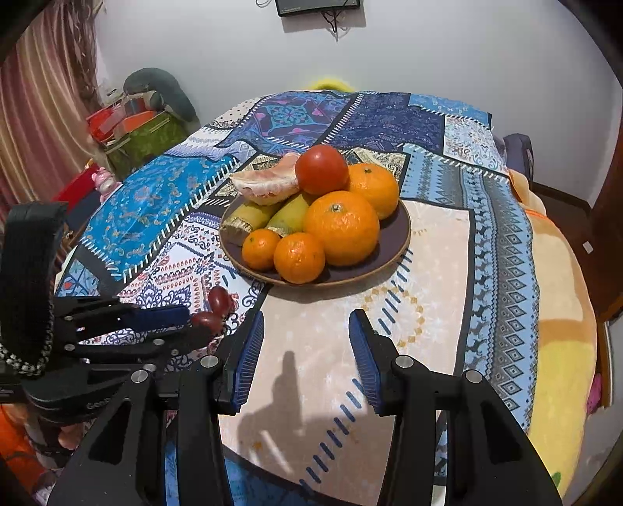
- depth to the surface at (486,399): 50mm
- camera depth of the surface at (326,65): 932mm
- which farther the surface at (376,130) vs the surface at (235,262): the surface at (376,130)
- camera depth of the surface at (328,296): 190mm
- nearest to cam (the surface at (295,298)|the surface at (116,256)): the surface at (295,298)
- the surface at (326,65)–the surface at (295,298) distance: 1259mm
